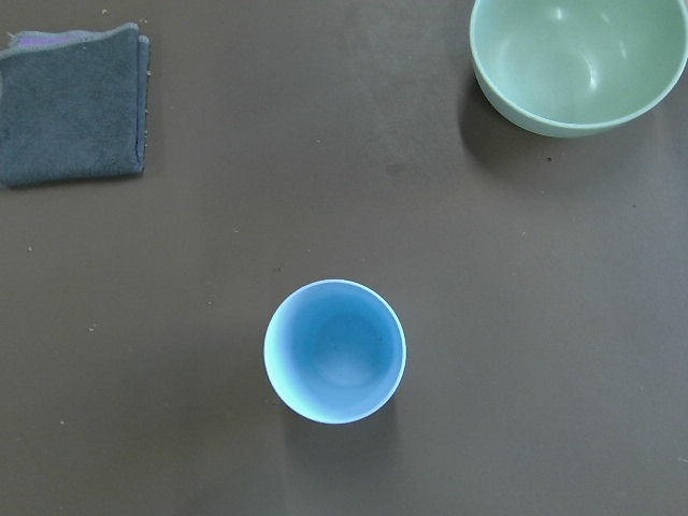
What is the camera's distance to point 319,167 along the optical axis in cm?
37.5

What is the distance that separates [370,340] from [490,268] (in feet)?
0.323

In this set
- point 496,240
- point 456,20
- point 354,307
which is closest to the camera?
point 354,307

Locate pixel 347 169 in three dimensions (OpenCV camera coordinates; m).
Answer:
(0.002, -0.065, 0.373)

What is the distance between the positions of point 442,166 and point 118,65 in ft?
0.880

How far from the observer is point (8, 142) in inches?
15.44

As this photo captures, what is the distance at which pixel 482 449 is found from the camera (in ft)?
1.080

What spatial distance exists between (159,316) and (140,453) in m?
0.096

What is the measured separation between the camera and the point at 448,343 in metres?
0.343

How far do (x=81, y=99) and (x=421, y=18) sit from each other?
0.277 m

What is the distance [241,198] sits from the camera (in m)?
0.377

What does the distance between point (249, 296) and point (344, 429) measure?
0.379 feet

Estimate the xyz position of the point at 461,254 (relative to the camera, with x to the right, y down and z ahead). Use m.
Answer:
(0.083, -0.002, 0.353)

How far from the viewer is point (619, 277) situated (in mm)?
339

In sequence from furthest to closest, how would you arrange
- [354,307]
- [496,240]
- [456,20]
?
[456,20]
[496,240]
[354,307]

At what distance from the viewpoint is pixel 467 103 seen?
0.372 m

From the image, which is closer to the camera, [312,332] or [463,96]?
[312,332]

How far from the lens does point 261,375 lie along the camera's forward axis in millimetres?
353

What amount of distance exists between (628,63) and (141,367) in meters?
0.405

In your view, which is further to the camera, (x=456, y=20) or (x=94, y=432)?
(x=456, y=20)

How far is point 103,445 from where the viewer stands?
35.5 cm

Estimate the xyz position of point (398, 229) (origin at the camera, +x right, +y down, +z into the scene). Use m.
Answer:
(0.038, -0.020, 0.361)
